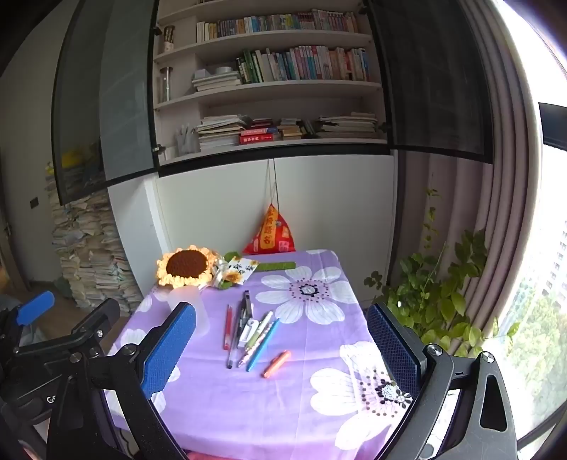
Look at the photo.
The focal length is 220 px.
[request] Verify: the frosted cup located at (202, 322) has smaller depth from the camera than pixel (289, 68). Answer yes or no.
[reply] Yes
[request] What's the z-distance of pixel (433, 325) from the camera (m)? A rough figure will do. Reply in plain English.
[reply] It's roughly 0.55 meters from the lens.
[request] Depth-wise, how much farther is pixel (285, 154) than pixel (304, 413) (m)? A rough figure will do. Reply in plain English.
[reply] by 0.57 meters
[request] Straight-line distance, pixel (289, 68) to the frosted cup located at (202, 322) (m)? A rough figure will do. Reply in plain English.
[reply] 1.05 meters
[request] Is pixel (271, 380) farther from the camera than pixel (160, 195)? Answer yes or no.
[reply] No
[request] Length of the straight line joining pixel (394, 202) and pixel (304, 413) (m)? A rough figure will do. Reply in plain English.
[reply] Estimated: 0.92 meters.
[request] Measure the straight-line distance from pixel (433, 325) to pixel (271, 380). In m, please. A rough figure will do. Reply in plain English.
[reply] Estimated: 0.57 meters.
